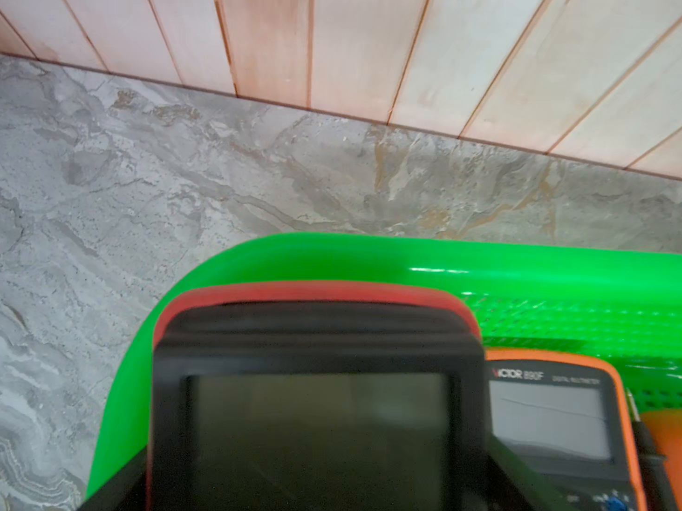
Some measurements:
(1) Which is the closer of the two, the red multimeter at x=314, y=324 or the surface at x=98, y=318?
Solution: red multimeter at x=314, y=324
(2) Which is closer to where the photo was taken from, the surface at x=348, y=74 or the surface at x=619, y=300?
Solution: surface at x=619, y=300
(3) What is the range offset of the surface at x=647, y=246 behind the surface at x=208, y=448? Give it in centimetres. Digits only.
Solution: 18.9
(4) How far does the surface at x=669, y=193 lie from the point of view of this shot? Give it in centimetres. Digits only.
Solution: 26.6
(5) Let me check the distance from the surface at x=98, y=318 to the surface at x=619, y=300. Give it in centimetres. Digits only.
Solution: 28.0
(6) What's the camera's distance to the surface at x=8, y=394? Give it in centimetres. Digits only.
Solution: 17.3
